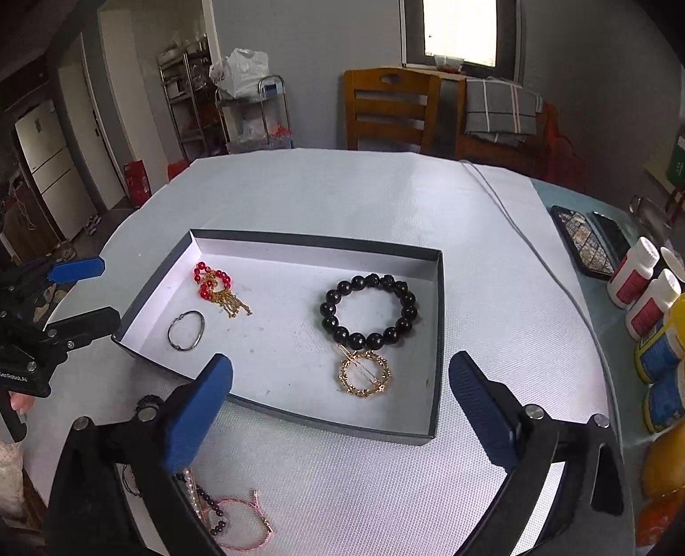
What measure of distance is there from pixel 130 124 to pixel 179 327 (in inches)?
92.27

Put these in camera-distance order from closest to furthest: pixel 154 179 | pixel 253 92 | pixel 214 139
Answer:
pixel 253 92 → pixel 154 179 → pixel 214 139

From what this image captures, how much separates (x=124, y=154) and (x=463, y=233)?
8.514ft

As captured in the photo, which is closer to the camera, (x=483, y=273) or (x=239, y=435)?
(x=239, y=435)

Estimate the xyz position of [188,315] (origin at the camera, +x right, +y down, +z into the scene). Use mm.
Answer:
(-165, 39, 259)

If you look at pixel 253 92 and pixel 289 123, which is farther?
pixel 289 123

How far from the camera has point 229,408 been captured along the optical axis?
19.3 cm

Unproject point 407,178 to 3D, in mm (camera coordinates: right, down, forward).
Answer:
(110, -166, 427)

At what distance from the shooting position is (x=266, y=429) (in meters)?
0.181

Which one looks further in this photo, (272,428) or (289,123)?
(289,123)

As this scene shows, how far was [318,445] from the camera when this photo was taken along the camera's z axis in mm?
172

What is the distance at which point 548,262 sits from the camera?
0.277 metres

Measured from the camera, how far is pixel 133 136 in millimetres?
1513

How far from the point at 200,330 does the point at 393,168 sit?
0.402 m

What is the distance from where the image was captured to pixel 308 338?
235mm

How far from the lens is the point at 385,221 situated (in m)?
0.350

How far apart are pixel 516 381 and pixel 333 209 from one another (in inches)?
12.21

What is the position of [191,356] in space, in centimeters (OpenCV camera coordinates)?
(-14.4, 7.5, 22.4)

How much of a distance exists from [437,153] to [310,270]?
1.026 m

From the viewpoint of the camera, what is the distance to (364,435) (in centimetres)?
15.8

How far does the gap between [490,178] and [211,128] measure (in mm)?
2458

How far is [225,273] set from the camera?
0.288 m

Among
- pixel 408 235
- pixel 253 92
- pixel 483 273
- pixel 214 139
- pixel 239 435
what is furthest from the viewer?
pixel 214 139
